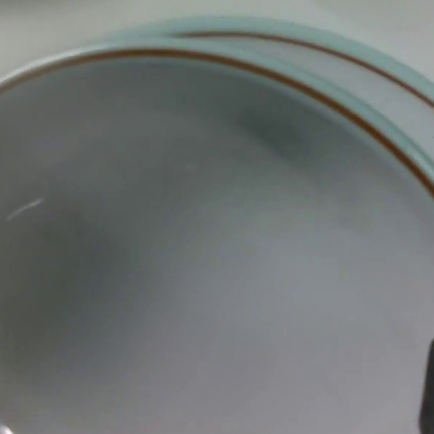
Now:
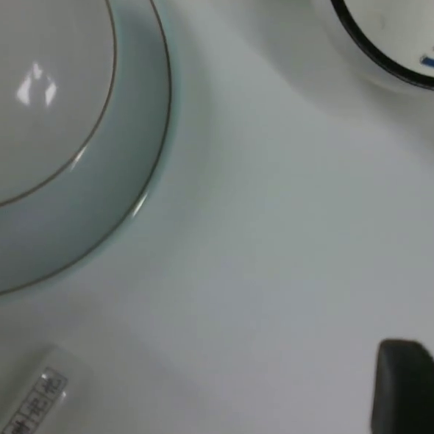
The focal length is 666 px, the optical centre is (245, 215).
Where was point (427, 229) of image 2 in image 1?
out of view
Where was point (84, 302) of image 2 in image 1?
out of view
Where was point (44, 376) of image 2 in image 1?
out of view
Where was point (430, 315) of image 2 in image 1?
out of view
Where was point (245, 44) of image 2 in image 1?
out of view
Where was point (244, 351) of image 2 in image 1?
out of view
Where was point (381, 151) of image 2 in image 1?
out of view
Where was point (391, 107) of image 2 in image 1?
out of view
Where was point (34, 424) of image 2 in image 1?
out of view
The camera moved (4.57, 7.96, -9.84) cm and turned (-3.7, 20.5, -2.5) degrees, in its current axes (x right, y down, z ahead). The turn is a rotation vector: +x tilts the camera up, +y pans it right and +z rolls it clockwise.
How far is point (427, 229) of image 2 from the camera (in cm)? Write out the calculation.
In image 1: out of view, so can't triangulate
Depth by eye ≈ 34.0 cm
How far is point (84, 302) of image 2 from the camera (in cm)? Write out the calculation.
In image 1: out of view, so can't triangulate
Depth by eye ≈ 28.7 cm
